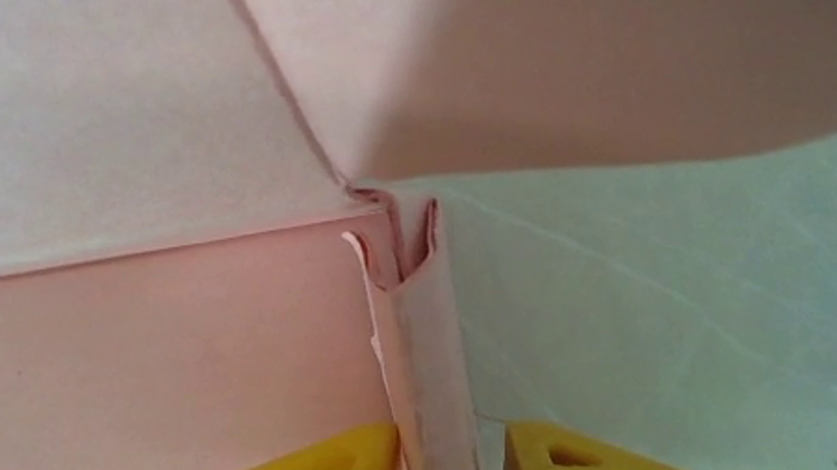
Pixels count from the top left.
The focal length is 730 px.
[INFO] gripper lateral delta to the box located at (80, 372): 5.6 centimeters left.
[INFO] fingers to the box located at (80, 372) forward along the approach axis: 1.8 centimeters.
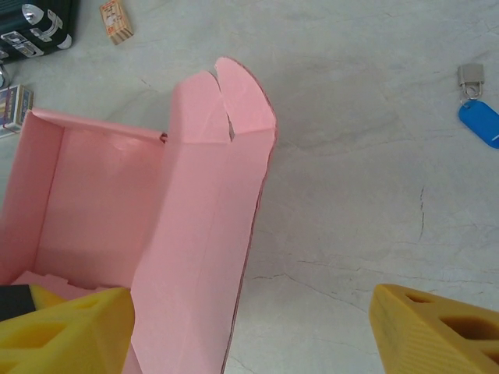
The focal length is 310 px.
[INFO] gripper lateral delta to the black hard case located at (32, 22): 26.0 centimeters left.
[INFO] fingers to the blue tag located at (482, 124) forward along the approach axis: 18.2 centimeters.
